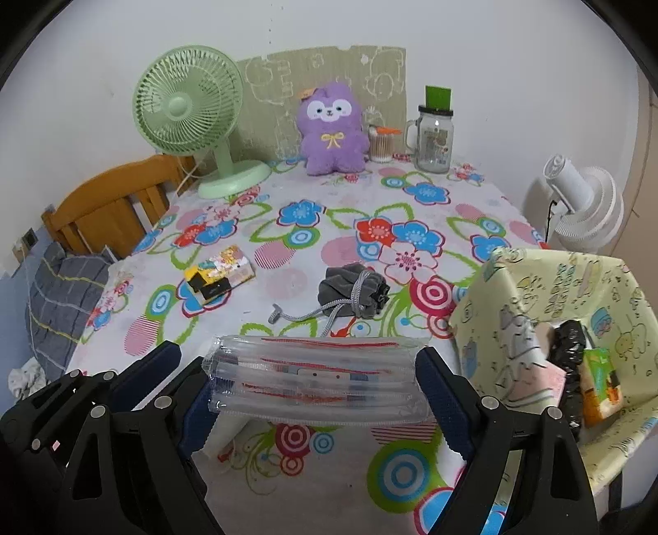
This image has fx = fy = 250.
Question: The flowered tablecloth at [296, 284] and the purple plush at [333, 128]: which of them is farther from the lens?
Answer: The purple plush is the more distant one.

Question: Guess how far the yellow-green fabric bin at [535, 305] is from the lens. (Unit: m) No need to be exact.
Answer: It's 0.16 m away.

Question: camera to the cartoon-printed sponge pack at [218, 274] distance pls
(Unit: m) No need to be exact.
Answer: Looks like 0.26 m.

